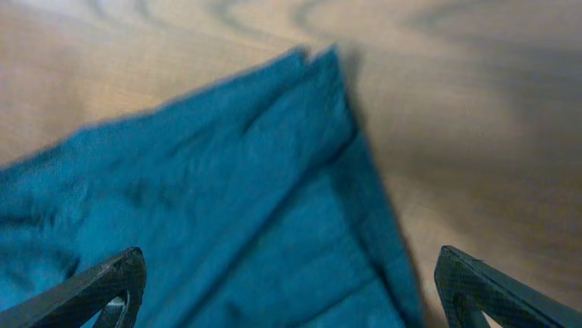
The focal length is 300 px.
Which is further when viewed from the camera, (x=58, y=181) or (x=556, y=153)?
(x=58, y=181)

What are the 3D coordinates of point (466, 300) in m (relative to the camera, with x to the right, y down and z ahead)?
(0.048, 0.037, 0.078)

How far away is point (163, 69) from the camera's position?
0.30 m

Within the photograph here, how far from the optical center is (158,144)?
266mm

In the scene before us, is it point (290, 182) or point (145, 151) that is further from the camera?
point (145, 151)

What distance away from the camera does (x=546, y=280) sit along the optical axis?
6.61 inches

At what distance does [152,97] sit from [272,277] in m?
0.21

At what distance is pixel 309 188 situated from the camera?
0.722 feet

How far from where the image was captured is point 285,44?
0.27 meters

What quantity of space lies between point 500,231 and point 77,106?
0.40 metres

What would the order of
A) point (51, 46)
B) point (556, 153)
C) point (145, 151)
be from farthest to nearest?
point (51, 46), point (145, 151), point (556, 153)

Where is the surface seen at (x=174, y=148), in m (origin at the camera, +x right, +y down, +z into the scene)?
(-0.101, -0.012, 0.261)

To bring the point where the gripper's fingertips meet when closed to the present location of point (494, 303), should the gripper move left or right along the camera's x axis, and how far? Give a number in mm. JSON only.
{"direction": "right", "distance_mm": 48}

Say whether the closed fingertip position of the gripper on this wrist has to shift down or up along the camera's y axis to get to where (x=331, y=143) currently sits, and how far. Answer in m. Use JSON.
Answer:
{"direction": "up", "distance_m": 0.049}

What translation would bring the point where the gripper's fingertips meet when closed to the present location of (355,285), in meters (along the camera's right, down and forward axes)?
(0.044, 0.046, 0.099)

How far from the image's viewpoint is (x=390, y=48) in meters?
0.23

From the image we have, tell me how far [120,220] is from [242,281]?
12.7 cm

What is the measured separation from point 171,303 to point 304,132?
0.546 feet

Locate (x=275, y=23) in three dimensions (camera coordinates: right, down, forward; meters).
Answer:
(-0.012, -0.130, 0.275)

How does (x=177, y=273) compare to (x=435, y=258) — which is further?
(x=177, y=273)

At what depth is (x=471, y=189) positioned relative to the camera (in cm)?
19.1

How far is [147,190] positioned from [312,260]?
156 millimetres

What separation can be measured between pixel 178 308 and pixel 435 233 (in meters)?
0.19

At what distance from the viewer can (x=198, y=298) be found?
22.0cm

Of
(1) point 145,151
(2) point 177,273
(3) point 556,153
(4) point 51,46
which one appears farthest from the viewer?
(4) point 51,46

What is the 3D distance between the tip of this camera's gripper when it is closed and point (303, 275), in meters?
0.12

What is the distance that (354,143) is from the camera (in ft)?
0.73
